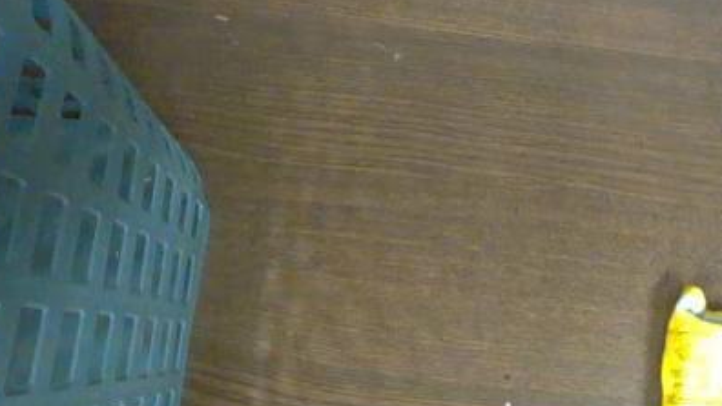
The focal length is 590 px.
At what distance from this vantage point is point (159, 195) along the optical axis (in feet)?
1.044

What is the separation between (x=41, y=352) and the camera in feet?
0.722

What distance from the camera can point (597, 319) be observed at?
352 mm

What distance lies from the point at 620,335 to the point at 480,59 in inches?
8.17

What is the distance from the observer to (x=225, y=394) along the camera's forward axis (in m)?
0.373

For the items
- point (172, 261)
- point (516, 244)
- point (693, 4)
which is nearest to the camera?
point (172, 261)

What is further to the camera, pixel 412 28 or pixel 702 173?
pixel 412 28

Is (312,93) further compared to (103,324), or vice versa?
(312,93)

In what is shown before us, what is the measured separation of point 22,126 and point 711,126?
382 millimetres

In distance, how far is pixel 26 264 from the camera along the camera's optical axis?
0.209 meters

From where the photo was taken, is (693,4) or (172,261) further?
(693,4)

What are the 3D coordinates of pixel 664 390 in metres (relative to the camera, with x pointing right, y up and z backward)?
(0.181, -0.112, -0.327)

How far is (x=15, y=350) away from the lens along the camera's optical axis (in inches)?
8.12

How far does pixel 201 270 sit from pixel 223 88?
126 millimetres

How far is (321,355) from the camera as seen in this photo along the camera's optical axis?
0.371 m

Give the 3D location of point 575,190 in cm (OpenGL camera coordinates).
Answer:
(14.1, 0.9, -37.5)

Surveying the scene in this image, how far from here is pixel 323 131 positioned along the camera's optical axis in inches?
16.10

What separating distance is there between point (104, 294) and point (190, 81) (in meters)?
0.207

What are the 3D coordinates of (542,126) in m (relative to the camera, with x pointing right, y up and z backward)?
(0.122, 0.052, -0.389)

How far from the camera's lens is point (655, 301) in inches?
13.75

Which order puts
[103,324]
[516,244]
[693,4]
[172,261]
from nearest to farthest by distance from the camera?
[103,324] → [172,261] → [516,244] → [693,4]

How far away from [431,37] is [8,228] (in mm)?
297

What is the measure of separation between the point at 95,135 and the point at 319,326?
181 mm
